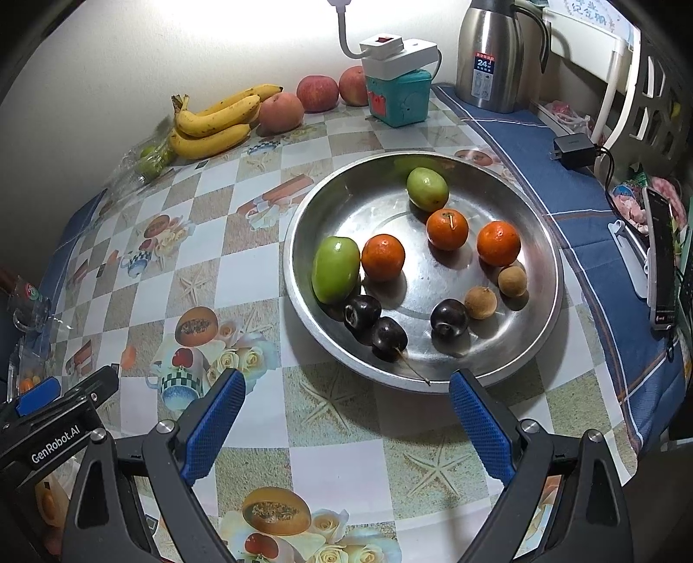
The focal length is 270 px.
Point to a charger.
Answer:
(574, 149)

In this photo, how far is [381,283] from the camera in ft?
0.708

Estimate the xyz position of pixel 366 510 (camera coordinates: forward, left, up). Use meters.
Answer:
(0.136, -0.014, -0.142)

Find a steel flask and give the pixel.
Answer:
(491, 52)

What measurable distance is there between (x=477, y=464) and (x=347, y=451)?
9.3 cm

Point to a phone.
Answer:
(660, 264)

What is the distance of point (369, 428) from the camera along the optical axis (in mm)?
167

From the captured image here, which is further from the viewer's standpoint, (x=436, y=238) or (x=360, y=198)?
(x=360, y=198)

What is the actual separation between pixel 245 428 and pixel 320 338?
0.095m

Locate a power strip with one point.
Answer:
[404,60]

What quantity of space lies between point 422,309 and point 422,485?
0.132 meters

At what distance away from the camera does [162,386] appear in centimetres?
19.6

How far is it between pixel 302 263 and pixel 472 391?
0.512ft

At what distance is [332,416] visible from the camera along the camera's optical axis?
174 mm

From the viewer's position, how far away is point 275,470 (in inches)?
6.19

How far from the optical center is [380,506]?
0.447 feet

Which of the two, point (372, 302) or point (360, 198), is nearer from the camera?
point (372, 302)

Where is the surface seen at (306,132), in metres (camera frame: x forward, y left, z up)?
(0.342, 0.059, 0.249)

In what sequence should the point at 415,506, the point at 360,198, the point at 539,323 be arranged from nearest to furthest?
the point at 415,506 → the point at 539,323 → the point at 360,198

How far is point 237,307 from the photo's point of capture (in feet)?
0.735

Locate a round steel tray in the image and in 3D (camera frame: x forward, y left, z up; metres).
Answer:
[537,242], at (0.188, -0.172, 0.050)

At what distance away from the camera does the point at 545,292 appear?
0.550 feet
